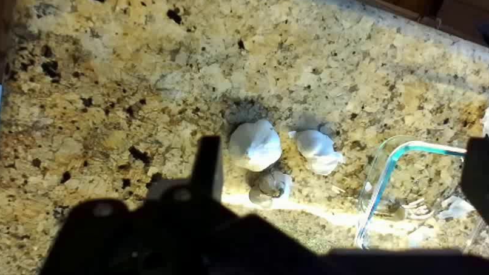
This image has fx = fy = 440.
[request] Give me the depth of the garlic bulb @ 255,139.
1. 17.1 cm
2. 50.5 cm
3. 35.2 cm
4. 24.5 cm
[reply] 2. 50.5 cm
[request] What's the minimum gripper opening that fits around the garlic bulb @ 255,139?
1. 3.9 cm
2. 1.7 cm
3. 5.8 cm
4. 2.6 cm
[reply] 3. 5.8 cm
